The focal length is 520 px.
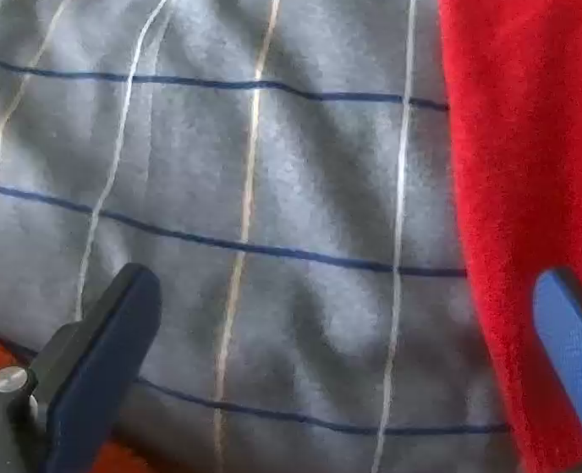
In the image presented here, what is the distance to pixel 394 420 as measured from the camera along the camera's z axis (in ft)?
0.455

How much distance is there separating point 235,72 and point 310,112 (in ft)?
0.094

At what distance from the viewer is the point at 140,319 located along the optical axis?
10.9 centimetres

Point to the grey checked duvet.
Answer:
(181, 120)

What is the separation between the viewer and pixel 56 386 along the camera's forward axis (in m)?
0.078

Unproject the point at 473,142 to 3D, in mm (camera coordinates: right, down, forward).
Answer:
(50, -25, 136)

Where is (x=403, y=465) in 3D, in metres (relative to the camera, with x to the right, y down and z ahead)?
(0.030, 0.068, 0.140)

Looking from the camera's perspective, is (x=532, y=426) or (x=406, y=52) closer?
(x=532, y=426)

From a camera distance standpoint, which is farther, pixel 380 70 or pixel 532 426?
pixel 380 70

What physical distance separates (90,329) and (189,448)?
2.98 inches

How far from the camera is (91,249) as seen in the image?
153 mm

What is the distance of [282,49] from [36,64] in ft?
0.316

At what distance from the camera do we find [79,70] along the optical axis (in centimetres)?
17.1

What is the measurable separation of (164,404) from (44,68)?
125 mm

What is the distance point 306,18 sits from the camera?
0.528 ft

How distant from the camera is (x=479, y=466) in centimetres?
13.7

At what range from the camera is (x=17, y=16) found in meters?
0.184
